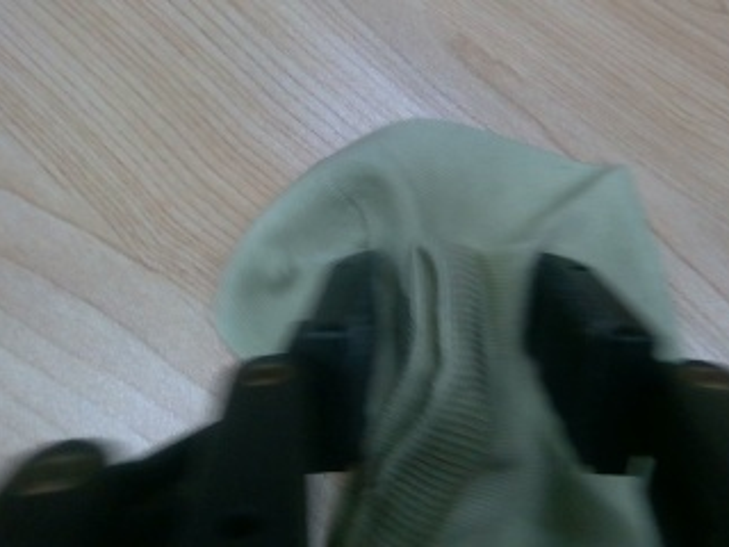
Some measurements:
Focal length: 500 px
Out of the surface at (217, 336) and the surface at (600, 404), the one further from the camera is the surface at (217, 336).
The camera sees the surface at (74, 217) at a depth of 12 cm.
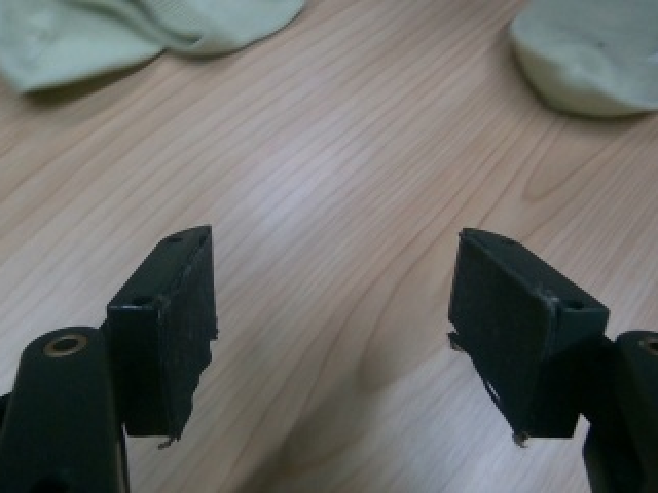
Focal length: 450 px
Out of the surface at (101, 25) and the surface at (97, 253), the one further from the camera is the surface at (101, 25).
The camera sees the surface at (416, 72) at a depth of 18 cm.
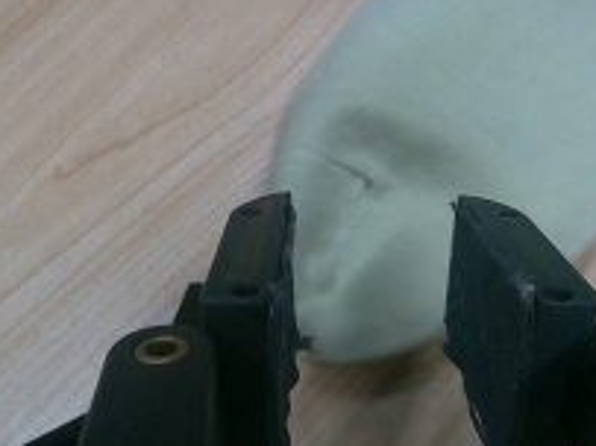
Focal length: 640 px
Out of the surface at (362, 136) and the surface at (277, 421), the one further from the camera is the surface at (362, 136).
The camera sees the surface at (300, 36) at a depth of 15 cm.
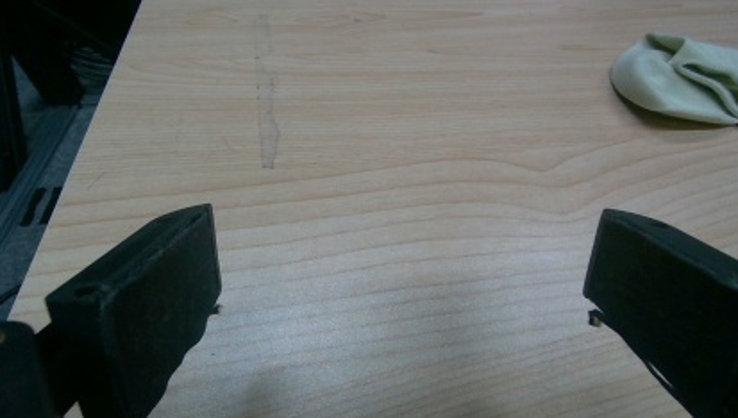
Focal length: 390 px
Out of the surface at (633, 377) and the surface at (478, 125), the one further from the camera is the surface at (478, 125).
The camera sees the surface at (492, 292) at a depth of 13 cm.
